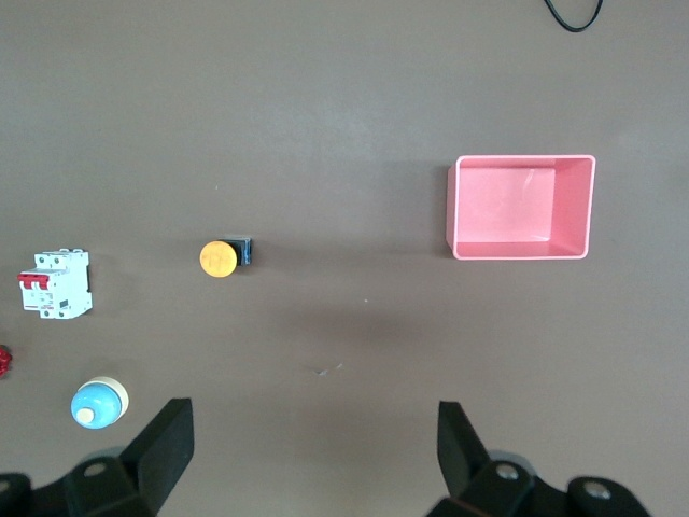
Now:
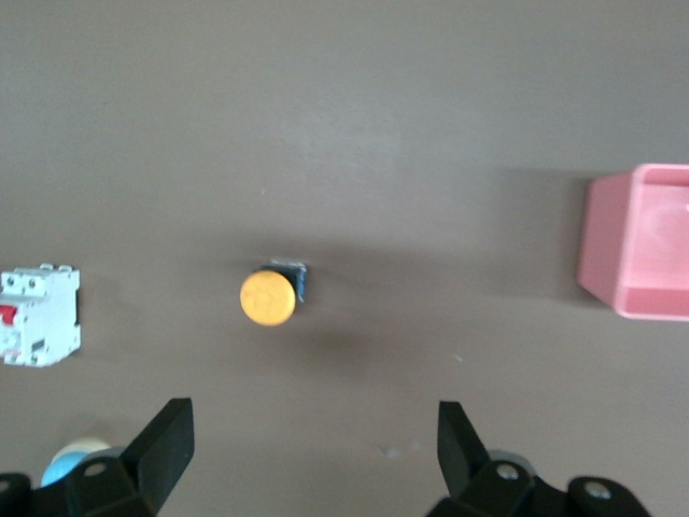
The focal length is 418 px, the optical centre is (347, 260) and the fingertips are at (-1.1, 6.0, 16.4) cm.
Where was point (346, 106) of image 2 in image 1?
[271, 123]
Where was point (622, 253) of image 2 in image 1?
[454, 219]
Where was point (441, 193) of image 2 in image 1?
[343, 182]
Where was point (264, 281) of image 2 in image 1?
[215, 247]
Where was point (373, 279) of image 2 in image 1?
[298, 245]
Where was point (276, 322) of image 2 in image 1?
[224, 274]
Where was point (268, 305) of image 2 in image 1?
[218, 263]
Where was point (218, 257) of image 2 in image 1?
[187, 236]
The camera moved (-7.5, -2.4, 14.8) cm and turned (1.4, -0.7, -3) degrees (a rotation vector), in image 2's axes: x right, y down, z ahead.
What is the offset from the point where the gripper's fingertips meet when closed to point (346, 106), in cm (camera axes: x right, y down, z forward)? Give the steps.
In image 1: (271, 123)
Lens distortion: small
Corrected for the turn = (271, 123) rotated by (-1.4, 0.7, 3) degrees = (284, 131)
Disparity in x = 284 - 346 = -62 px
Pixels from centre = 284 - 347 = -63 px
Depth = (focal length × move right - pixels from centre × move ahead) / disparity = (418 × (-7.5) - (-63) × 14.8) / (-62) = (-3135 - (-932.4)) / (-62) = -2202.6 / (-62) = 35.5 cm
Right of the camera = (x - centre x) × depth / focal length = (346 - 347) × 35.5 / 418 = -0.1 cm
Down from the camera = (y - centre y) × depth / focal length = (106 - 260) × 35.5 / 418 = -13.1 cm
Offset = (right, down, depth) - fingertips = (-0.1, -13.1, 35.5) - (-1.1, 6.0, 16.4) = (1.0, -19.1, 19.1) cm
Would the fingertips close on that exact spot? no
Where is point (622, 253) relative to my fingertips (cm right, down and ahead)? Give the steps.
In image 1: (454, 219)
Lens distortion: small
Corrected for the turn = (454, 219) rotated by (-1.4, 0.7, 3) degrees = (461, 235)
Disparity in x = 461 - 622 = -161 px
Pixels from centre = 461 - 347 = 114 px
Depth = (focal length × move right - pixels from centre × move ahead) / disparity = (418 × (-7.5) - 114 × 14.8) / (-161) = (-3135 - 1687.2) / (-161) = -4822.2 / (-161) = 30.0 cm
Right of the camera ≈ 20.0 cm
Down from the camera ≈ -0.5 cm
Offset = (right, down, depth) - fingertips = (20.0, -0.5, 30.0) - (-1.1, 6.0, 16.4) = (21.1, -6.5, 13.6) cm
Would the fingertips close on that exact spot? no
